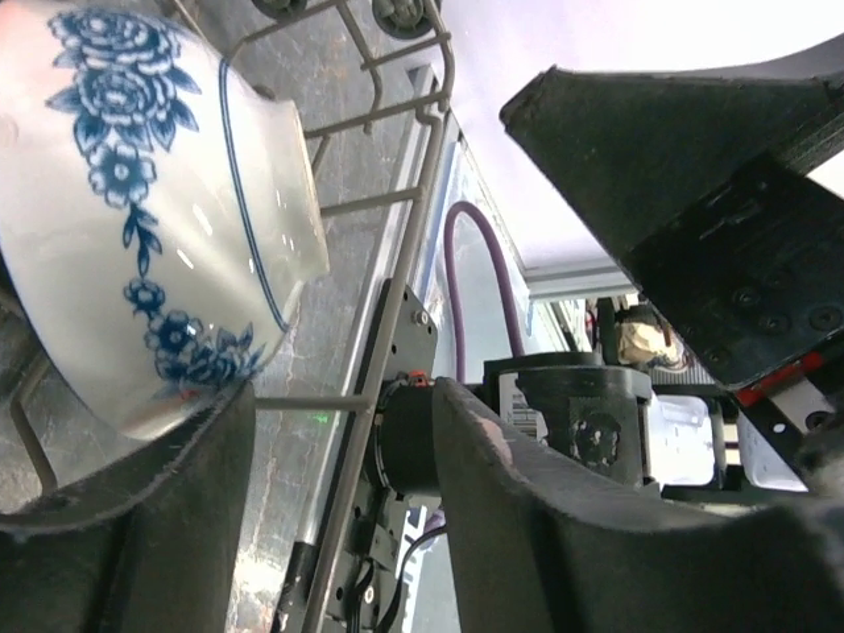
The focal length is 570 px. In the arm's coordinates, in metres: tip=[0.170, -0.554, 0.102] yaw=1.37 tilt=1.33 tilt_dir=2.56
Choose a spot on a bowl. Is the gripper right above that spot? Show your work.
Bowl: at (150, 185)
Where the gripper would land: (129, 407)
Offset right in the image ≈ -0.061 m, ignoring height (the point only appears right of the landing spot because of the viewpoint)
Offset up in the image ≈ 0.033 m
Image right, in the arm's axes = (cos(yaw), sin(yaw)) = (cos(1.37), sin(1.37)) = (0.199, 0.980)
Image up, in the arm's axes = (-sin(yaw), cos(yaw)) = (-0.980, 0.199)
Move = offset right × image right + offset up × image up = -0.061 × (0.199, 0.980) + 0.033 × (-0.980, 0.199) = (-0.044, -0.053) m
New position = tip + move = (0.170, -0.554) + (-0.044, -0.053) = (0.126, -0.607) m
Length of the move = √((-0.044)² + (-0.053)²) = 0.069 m
Lined up (within 0.02 m)? 0.069 ≥ 0.02, so no
